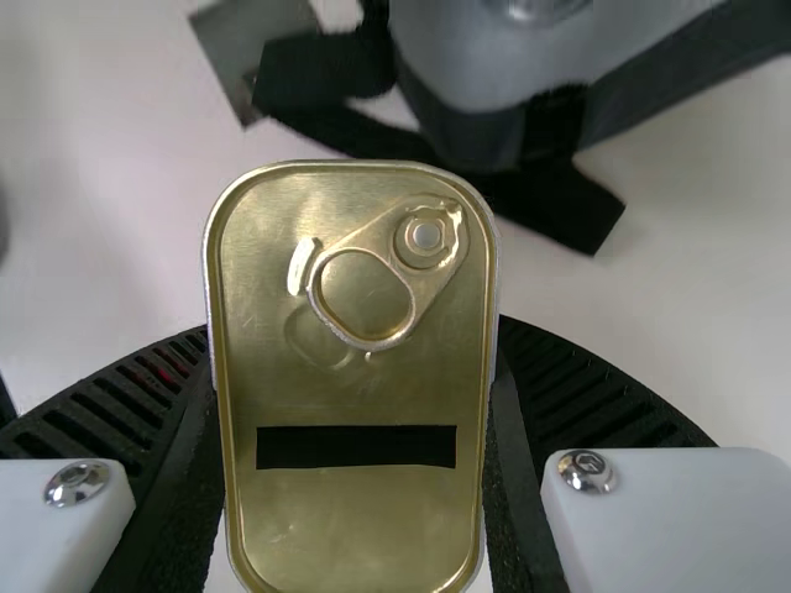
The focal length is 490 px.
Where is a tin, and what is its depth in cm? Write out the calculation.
Position in the image: (357, 513)
Edges: (215, 376), (488, 376)
Span in pixels = 488 - 215 = 273 px
Actual span: about 5.1 cm
Distance from the camera = focal length * actual span / span in pixels = 490 * 5.1 / 273 = 9.2 cm
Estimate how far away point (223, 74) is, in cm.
24.3
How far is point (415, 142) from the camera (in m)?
0.228
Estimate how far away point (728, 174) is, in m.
0.228
